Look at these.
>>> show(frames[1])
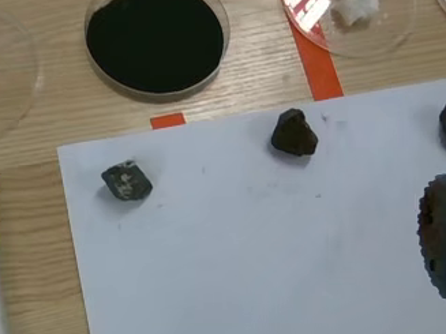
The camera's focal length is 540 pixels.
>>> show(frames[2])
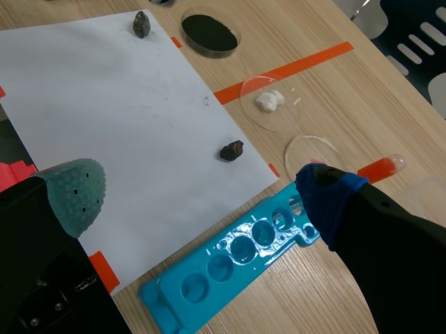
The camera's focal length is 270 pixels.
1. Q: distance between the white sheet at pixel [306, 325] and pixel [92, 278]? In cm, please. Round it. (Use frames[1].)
12 cm
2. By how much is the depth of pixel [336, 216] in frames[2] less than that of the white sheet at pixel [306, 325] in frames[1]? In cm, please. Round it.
20 cm
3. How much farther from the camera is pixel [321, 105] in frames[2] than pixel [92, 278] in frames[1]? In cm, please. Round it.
13 cm
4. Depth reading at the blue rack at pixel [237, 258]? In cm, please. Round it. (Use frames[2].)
26 cm
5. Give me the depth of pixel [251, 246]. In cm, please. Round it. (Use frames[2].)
27 cm
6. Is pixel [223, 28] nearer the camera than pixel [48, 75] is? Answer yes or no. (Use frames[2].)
no
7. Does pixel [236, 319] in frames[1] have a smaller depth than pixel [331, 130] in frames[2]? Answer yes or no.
yes
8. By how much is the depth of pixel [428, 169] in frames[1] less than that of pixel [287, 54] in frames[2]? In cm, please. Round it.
10 cm
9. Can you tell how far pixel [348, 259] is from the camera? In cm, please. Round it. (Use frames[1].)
31 cm
